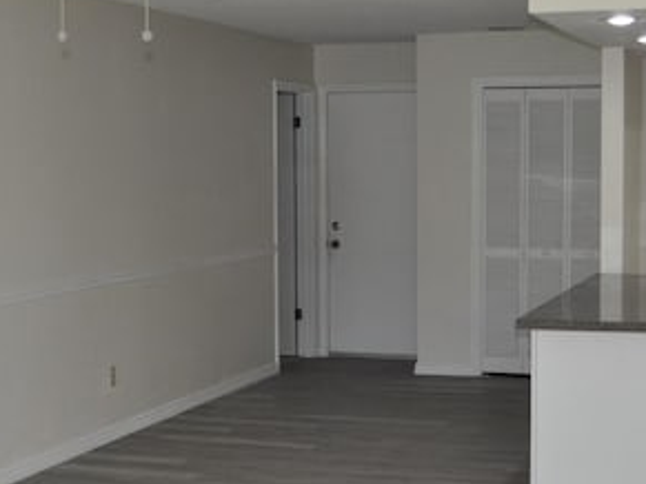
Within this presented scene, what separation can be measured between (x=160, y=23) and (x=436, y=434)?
2684mm

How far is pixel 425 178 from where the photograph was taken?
8.91m

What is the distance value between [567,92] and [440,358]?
192 centimetres

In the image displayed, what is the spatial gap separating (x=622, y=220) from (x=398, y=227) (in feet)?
10.2

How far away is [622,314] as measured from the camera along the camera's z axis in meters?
5.27

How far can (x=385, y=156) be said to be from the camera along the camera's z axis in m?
9.66

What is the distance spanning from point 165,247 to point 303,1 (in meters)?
1.63

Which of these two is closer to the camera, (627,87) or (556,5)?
(556,5)

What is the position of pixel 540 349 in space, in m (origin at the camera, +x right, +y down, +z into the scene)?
(0.84, 0.42, 5.24)

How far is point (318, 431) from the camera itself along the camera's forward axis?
7.16 m

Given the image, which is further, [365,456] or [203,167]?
[203,167]

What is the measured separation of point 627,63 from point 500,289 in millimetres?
2280

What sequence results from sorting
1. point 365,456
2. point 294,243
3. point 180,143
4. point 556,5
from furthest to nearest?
point 294,243 > point 180,143 > point 365,456 > point 556,5

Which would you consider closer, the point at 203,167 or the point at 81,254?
the point at 81,254

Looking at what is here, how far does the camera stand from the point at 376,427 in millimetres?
7268

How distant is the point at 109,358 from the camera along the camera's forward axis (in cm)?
695

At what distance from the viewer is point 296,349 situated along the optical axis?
32.6ft

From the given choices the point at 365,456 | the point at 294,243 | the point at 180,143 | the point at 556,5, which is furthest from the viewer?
the point at 294,243

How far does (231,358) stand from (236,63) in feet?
6.06

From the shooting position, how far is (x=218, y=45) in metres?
8.24

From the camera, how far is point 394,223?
9665 millimetres

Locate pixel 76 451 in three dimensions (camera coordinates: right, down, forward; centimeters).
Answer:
(-120, 102, 659)

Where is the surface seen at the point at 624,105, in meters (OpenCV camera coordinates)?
(1.50, -0.68, 6.77)
